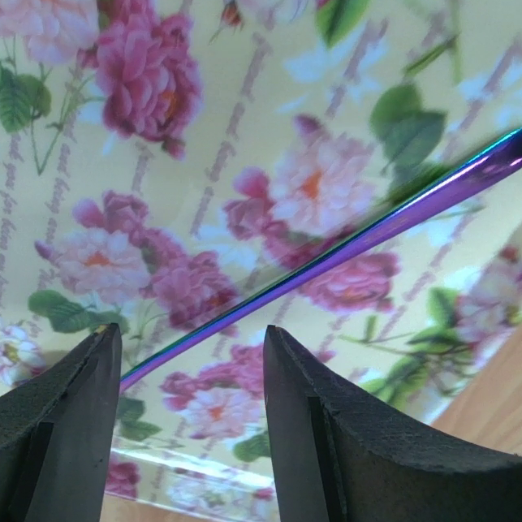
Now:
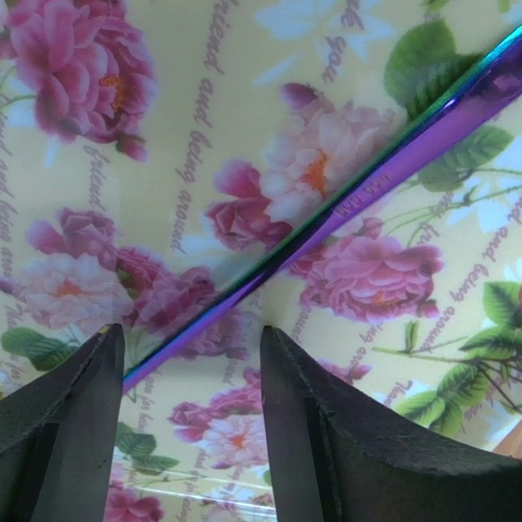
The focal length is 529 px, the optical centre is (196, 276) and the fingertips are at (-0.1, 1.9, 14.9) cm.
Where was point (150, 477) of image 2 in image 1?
[133, 443]
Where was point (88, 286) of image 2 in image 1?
[115, 259]
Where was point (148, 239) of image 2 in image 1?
[172, 223]
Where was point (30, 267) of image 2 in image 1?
[69, 237]
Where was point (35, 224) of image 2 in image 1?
[82, 201]
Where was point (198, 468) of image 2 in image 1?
[177, 437]
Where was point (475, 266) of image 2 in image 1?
[424, 273]
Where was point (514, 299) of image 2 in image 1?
[451, 304]
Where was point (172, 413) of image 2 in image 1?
[164, 381]
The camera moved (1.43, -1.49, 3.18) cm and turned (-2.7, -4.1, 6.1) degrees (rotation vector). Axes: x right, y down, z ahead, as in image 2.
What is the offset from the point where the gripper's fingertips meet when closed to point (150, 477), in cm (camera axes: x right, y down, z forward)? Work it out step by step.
Same point in image 1: (133, 443)
Lens distortion: small
Corrected for the turn = (133, 443) rotated by (2.7, 4.1, -6.1) degrees = (188, 419)
Shift in y = 419 − 477 = -58 px
Pixels from centre = 419 − 276 = 143 px
Depth = (focal length × move down − pixels from centre × move ahead) / shift = (529 × (-1.49) − 143 × 3.18) / (-58) = (-788.21 − 454.74) / (-58) = -1242.95 / (-58) = 21.4 cm
Right of the camera = (x − centre x) × depth / focal length = (150 − 196) × 21.4 / 529 = -1.9 cm
Down from the camera = (y − centre y) × depth / focal length = (477 − 276) × 21.4 / 529 = 8.1 cm
From the fingertips = (right, down, depth) − fingertips = (-1.9, 8.1, 21.4) − (-0.1, 1.9, 14.9) = (-1.8, 6.2, 6.5) cm
Would the fingertips close on that exact spot? no
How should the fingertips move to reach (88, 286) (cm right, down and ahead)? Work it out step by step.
Same point in image 1: (115, 259)
Lens distortion: small
Corrected for the turn = (115, 259) rotated by (2.7, 4.1, -6.1) degrees = (151, 241)
Shift in x = 151 − 88 = 63 px
Pixels from centre = 151 − 196 = -45 px
Depth = (focal length × move right − pixels from centre × move ahead) / shift = (529 × 1.43 − (-45) × 3.18) / 63 = (756.47 − (-143.1)) / 63 = 899.57 / 63 = 14.3 cm
Right of the camera = (x − centre x) × depth / focal length = (88 − 196) × 14.3 / 529 = -2.9 cm
Down from the camera = (y − centre y) × depth / focal length = (286 − 276) × 14.3 / 529 = 0.3 cm
From the fingertips = (right, down, depth) − fingertips = (-2.9, 0.3, 14.3) − (-0.1, 1.9, 14.9) = (-2.8, -1.6, -0.6) cm
Would the fingertips close on that exact spot? maybe
